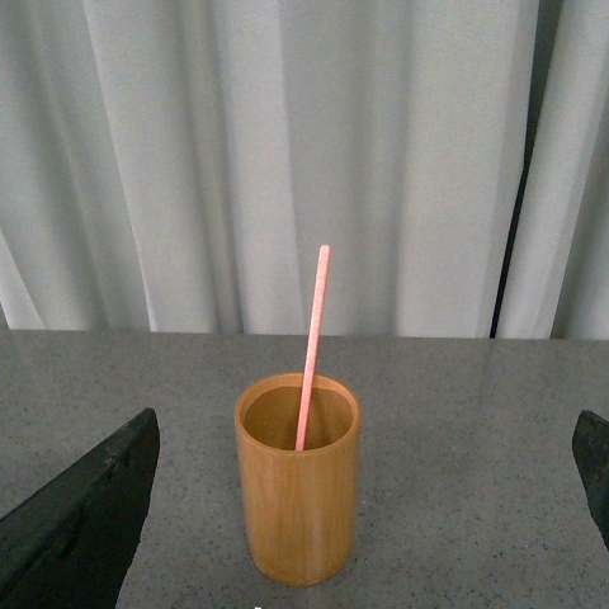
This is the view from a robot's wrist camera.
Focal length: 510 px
> left or right for the holder located at <296, 503>
Left
> distance from fingertips to the chopstick located at <311, 344>?
25.0 centimetres
> Can you tell how far the holder located at <296, 503> is from the camera?
31.0 centimetres
